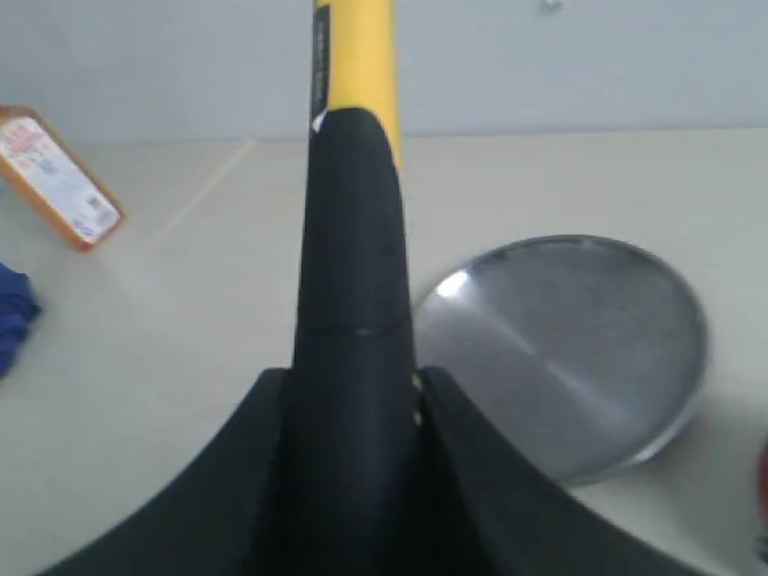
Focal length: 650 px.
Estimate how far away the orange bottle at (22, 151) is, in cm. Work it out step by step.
Actual size ≈ 8.9 cm
Opposite edges: (0, 174), (48, 126)
Size in pixels = √((48 - 0)² + (174 - 126)²) = 68 px
Distance from the camera = focal length × actual size / size in pixels = 650 × 8.9 / 68 = 85.1 cm
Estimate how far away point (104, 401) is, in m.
0.646
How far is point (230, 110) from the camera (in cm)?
98.5
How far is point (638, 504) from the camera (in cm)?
34.1
